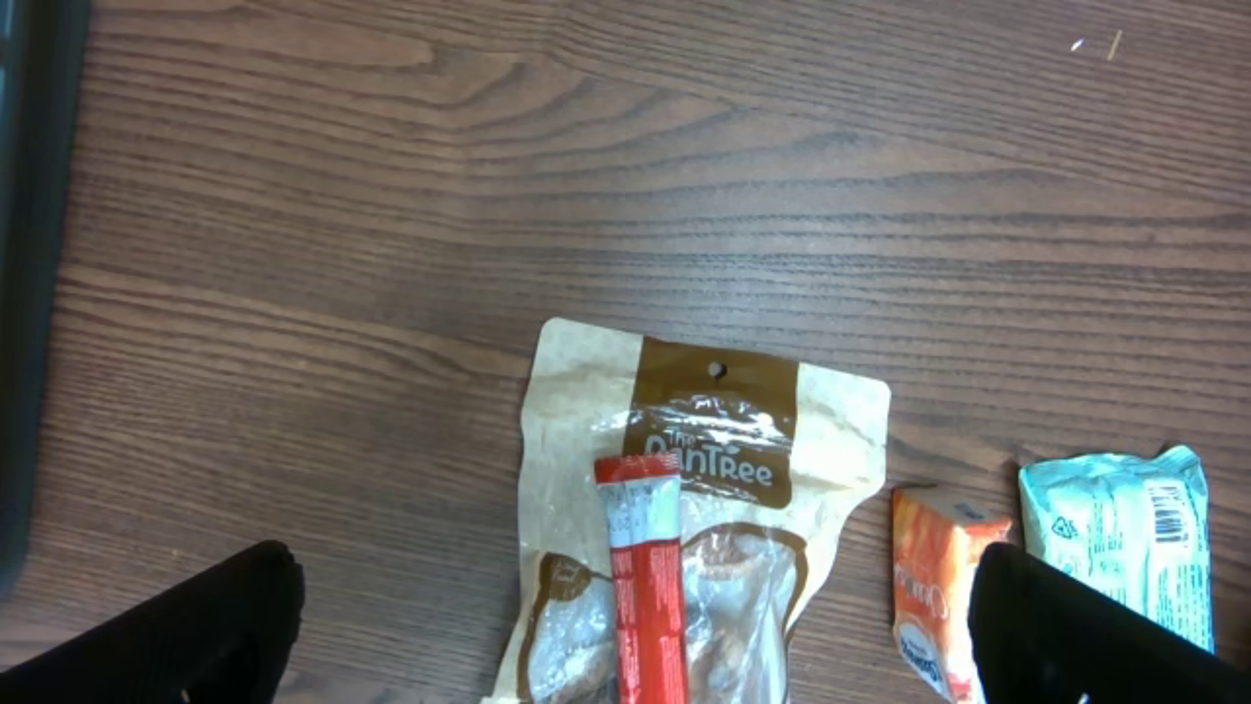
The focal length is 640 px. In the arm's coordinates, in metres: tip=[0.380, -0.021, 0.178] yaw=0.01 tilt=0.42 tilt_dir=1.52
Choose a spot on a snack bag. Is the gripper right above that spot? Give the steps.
Snack bag: at (949, 528)
Spot straight below the gripper: (615, 422)
Gap right in the image ≈ 0.126 m
Gap up in the image ≈ -0.036 m
Image right, in the arm's axes = (cos(yaw), sin(yaw)) = (cos(0.01), sin(0.01)) = (1.000, 0.010)
Image up, in the arm's axes = (-sin(yaw), cos(yaw)) = (-0.010, 1.000)
Move = gap right × image right + gap up × image up = 0.126 × (1.000, 0.010) + (-0.036) × (-0.010, 1.000) = (0.126, -0.035) m
New position = tip + move = (0.380, -0.021) + (0.126, -0.035) = (0.506, -0.056) m
Distance to move = √(0.126² + (-0.035)²) = 0.131 m
Lined up (within 0.02 m)? 0.131 ≥ 0.02, so no
